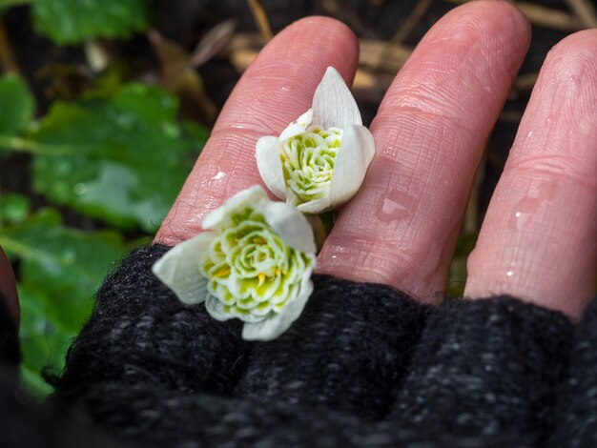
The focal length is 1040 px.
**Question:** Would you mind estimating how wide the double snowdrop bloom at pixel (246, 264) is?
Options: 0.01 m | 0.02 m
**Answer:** 0.02 m

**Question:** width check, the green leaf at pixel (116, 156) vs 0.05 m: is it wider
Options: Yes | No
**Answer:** No

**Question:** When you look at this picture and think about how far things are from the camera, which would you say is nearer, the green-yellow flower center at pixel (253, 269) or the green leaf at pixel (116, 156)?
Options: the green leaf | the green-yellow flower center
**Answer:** the green-yellow flower center

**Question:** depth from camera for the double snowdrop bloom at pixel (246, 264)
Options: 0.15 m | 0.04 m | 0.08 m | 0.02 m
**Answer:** 0.15 m

